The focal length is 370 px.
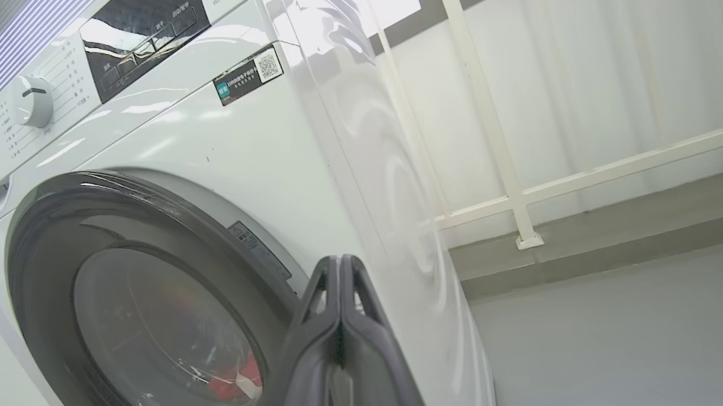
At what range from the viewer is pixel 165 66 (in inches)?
13.21

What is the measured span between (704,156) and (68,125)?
5.248ft

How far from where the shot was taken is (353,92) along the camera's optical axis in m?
0.458

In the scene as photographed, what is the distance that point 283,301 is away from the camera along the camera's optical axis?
0.310 metres

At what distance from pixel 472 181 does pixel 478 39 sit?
0.434 meters

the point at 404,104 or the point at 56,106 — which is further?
the point at 404,104

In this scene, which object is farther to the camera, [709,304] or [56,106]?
[709,304]

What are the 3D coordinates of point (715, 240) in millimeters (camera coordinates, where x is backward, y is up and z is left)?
(-993, -96, -906)

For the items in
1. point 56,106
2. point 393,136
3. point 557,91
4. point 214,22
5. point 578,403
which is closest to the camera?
point 214,22

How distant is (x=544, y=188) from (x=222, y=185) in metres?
1.111

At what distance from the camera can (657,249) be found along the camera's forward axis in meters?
1.038

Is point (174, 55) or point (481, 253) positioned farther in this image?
point (481, 253)

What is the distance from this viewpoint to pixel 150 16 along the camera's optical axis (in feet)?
1.092

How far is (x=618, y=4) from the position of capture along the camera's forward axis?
3.537ft

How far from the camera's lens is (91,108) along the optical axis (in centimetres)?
36.8

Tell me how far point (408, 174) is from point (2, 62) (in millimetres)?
1906

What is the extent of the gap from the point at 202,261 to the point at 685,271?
3.713ft

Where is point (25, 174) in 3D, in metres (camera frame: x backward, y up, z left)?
(-0.415, 0.037, 0.411)

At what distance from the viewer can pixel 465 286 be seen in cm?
120.8

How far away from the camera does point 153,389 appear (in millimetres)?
519

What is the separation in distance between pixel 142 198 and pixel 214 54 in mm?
141

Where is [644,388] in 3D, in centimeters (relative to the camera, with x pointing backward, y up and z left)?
(-68.0, -33.9, -51.8)

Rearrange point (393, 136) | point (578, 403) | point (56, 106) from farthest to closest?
point (578, 403)
point (393, 136)
point (56, 106)
